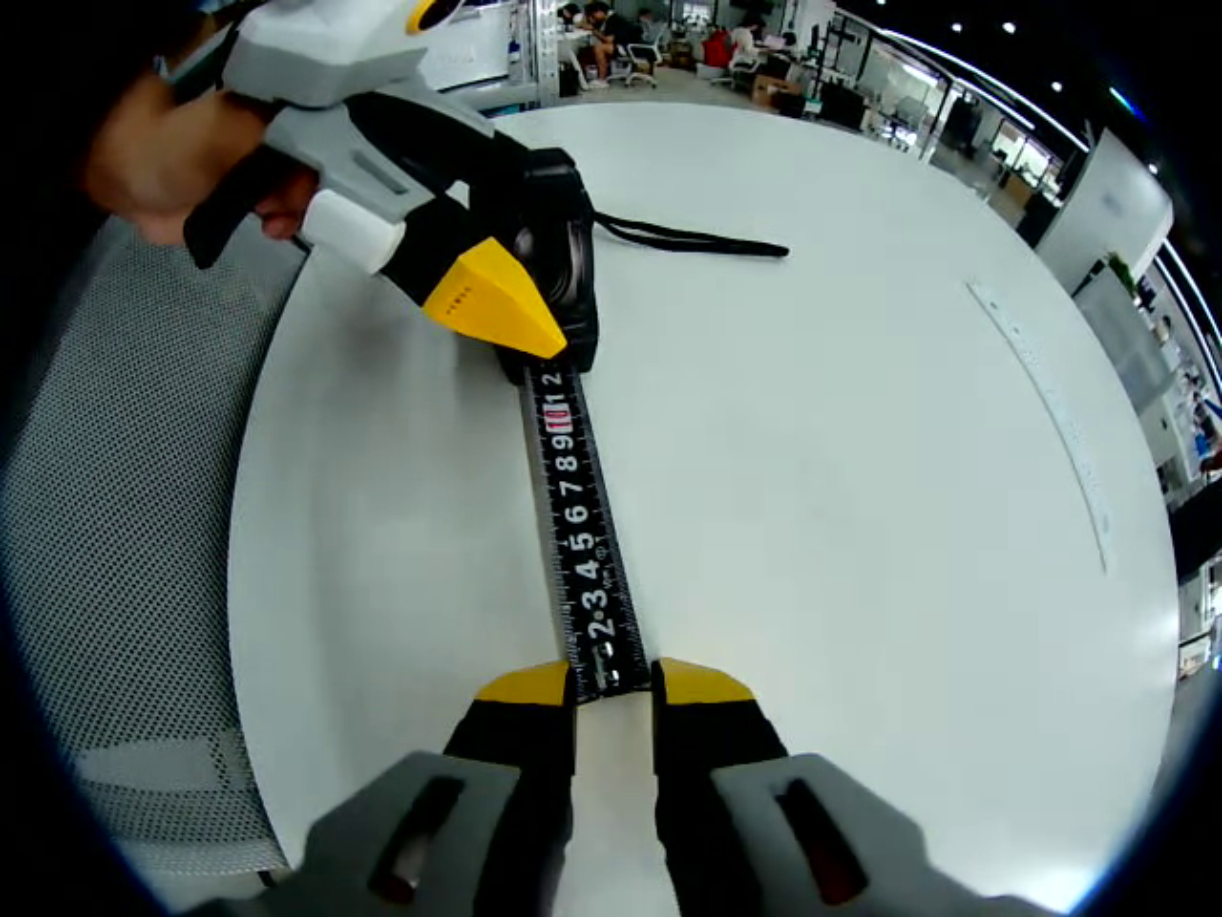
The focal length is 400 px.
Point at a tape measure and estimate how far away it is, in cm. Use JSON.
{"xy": [596, 616], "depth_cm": 11.9}
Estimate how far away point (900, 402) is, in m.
0.18
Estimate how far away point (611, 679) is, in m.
0.11
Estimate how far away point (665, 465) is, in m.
0.16
